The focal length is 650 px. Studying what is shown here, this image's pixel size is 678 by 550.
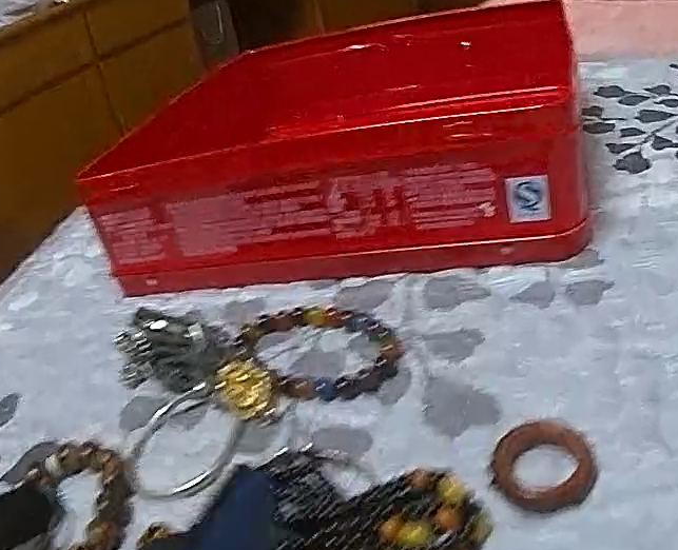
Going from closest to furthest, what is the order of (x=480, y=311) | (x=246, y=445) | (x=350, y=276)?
(x=246, y=445), (x=480, y=311), (x=350, y=276)

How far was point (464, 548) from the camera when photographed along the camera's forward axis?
153 millimetres

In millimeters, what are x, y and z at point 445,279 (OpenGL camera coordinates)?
(44, -2, -268)

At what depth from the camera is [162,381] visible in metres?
0.257

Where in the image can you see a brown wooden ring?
[544,466]

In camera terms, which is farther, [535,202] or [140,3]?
[140,3]

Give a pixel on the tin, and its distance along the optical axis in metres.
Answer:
(349, 171), 0.261 metres

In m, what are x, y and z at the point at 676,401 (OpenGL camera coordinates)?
(0.101, -0.039, -0.175)

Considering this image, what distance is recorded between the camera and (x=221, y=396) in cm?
24.3

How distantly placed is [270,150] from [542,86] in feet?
0.821

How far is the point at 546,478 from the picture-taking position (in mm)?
168

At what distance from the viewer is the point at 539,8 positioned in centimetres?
40.0

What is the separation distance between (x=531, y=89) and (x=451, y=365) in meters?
0.284

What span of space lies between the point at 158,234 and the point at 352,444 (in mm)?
157

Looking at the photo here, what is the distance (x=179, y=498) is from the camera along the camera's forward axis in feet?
0.673

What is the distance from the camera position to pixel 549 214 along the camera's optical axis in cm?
24.7

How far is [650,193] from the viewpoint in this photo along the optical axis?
0.280 metres

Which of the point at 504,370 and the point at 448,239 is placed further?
the point at 448,239

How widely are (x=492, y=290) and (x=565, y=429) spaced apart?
8.9 cm
